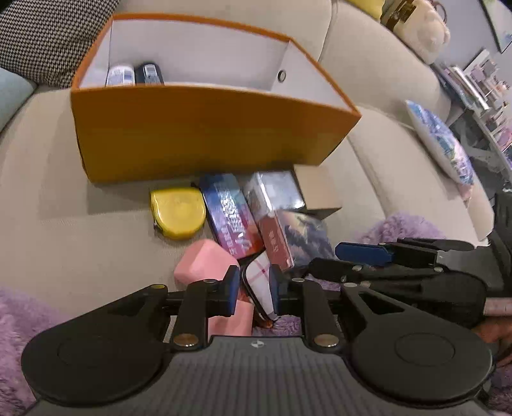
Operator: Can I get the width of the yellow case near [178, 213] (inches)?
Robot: The yellow case near [178, 213]: about 2.0 in.
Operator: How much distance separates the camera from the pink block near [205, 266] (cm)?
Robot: Maybe 19.6 cm.
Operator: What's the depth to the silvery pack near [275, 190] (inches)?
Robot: Looks like 9.3 in.
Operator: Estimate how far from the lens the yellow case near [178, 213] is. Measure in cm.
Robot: 21.4 cm or so.
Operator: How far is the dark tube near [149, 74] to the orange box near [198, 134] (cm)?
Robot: About 17.2 cm, straight-line.
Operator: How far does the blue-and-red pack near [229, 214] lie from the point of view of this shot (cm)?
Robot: Depth: 23.8 cm.
